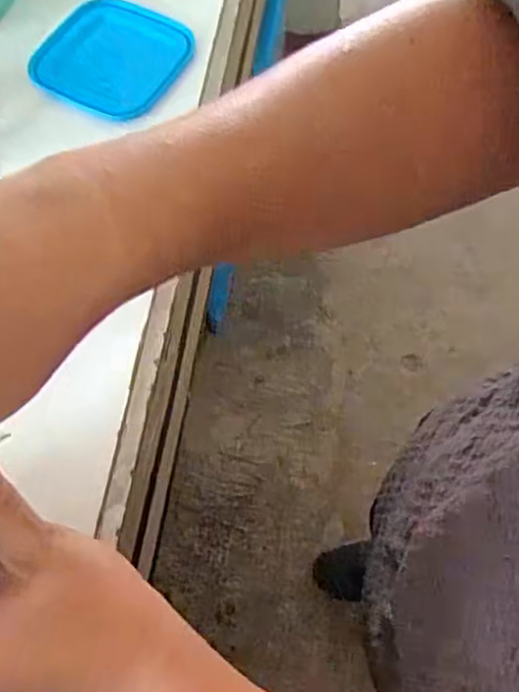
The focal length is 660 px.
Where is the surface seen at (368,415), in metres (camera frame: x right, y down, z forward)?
(0.242, 0.155, 1.445)

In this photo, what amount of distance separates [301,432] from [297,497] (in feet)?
0.455

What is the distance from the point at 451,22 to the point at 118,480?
0.872ft

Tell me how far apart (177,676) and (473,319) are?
1323 millimetres

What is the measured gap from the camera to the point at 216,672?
0.898ft

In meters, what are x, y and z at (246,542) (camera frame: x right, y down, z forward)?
(-0.026, 0.393, 1.303)

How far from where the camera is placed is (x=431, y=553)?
31.3cm

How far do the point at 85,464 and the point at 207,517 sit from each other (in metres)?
0.987

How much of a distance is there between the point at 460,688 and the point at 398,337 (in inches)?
47.55

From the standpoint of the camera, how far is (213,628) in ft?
4.069

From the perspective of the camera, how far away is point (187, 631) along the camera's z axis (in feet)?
0.926

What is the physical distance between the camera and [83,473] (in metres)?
0.361

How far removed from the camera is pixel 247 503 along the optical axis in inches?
52.84

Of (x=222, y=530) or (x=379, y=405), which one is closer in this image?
(x=222, y=530)

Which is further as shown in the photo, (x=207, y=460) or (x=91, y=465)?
(x=207, y=460)

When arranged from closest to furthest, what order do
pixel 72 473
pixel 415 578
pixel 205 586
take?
pixel 415 578, pixel 72 473, pixel 205 586

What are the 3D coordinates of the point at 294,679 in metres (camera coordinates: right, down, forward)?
(0.066, 0.629, 1.216)

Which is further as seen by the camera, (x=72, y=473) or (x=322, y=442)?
(x=322, y=442)

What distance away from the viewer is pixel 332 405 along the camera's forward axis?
4.706 feet

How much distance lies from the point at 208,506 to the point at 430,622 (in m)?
1.047

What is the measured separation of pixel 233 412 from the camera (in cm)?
139.3

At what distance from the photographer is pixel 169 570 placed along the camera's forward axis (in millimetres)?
1260

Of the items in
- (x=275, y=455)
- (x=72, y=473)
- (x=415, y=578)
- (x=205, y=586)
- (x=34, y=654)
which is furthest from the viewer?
(x=275, y=455)
